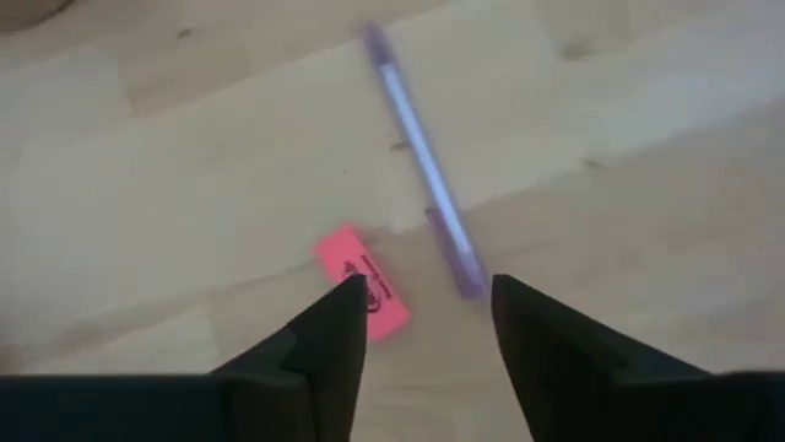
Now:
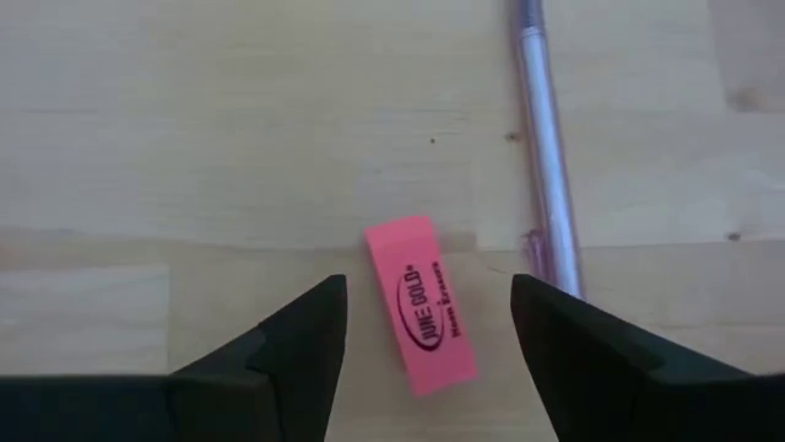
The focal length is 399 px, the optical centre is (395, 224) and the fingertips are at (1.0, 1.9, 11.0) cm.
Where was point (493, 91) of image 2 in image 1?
[374, 119]
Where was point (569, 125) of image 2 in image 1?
[434, 119]
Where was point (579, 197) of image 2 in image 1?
[454, 170]
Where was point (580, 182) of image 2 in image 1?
[452, 160]
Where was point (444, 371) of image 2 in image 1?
[387, 325]
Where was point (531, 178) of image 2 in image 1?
[417, 172]
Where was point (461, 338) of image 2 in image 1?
[393, 298]
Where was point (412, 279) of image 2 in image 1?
[351, 270]
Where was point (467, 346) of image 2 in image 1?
[399, 303]
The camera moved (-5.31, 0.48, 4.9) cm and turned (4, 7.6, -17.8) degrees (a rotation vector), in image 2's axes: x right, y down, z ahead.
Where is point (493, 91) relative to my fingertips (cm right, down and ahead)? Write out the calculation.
Same point in image 1: (374, 119)
Lens distortion: small
With the camera's turn undone = (374, 119) rotated by (-4, -7.6, 17.8) degrees = (351, 137)
Disparity in x = 351 - 493 = -142 px
Pixels from centre = 351 - 395 = -44 px
Depth = (focal length * move right - pixels from centre * move ahead) / disparity = (399 * (-5.31) - (-44) * 4.9) / (-142) = (-2118.69 - (-215.6)) / (-142) = -1903.09 / (-142) = 13.4 cm
Right of the camera = (x - centre x) * depth / focal length = (493 - 395) * 13.4 / 399 = 3.3 cm
Down from the camera = (y - centre y) * depth / focal length = (91 - 224) * 13.4 / 399 = -4.5 cm
From the fingertips = (right, down, depth) - fingertips = (3.3, -4.5, 13.4) - (1.0, 1.9, 11.0) = (2.3, -6.4, 2.4) cm
Would the fingertips close on that exact spot? no
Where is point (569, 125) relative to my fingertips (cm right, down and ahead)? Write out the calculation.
Same point in image 1: (434, 119)
Lens distortion: small
With the camera's turn undone = (434, 119) rotated by (-4, -7.6, 17.8) degrees = (407, 157)
Disparity in x = 407 - 569 = -162 px
Pixels from centre = 407 - 395 = 12 px
Depth = (focal length * move right - pixels from centre * move ahead) / disparity = (399 * (-5.31) - 12 * 4.9) / (-162) = (-2118.69 - 58.8) / (-162) = -2177.49 / (-162) = 13.4 cm
Right of the camera = (x - centre x) * depth / focal length = (569 - 395) * 13.4 / 399 = 5.8 cm
Down from the camera = (y - centre y) * depth / focal length = (125 - 224) * 13.4 / 399 = -3.3 cm
From the fingertips = (right, down, depth) - fingertips = (5.8, -3.3, 13.4) - (1.0, 1.9, 11.0) = (4.8, -5.2, 2.4) cm
Would the fingertips close on that exact spot? no
